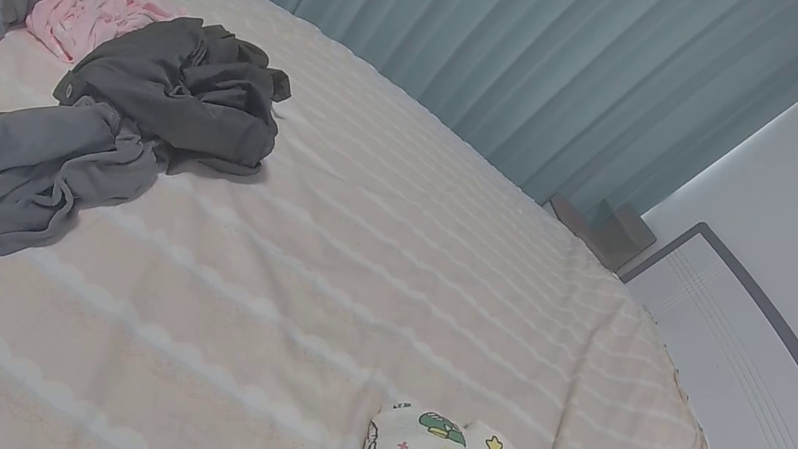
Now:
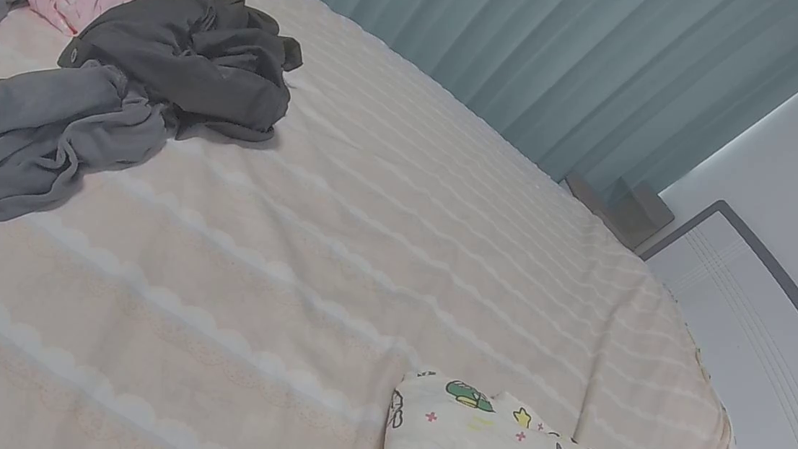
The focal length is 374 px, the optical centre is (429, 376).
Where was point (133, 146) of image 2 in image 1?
[126, 183]
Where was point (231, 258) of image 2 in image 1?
[218, 295]
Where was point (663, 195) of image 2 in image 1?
[645, 217]
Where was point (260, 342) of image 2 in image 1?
[245, 376]
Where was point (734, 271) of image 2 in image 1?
[714, 292]
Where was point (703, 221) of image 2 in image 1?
[684, 244]
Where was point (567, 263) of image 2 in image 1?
[547, 287]
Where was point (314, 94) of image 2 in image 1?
[302, 125]
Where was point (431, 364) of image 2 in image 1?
[407, 395]
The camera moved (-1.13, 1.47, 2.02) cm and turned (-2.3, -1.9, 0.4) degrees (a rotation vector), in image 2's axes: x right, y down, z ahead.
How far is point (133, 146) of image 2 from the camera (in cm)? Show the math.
Match in image 1: (126, 183)
Lens distortion: too large to triangulate
Depth ≈ 22.8 cm
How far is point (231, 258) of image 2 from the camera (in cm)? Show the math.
Match in image 1: (218, 295)
Lens distortion: too large to triangulate
Depth ≈ 26.9 cm
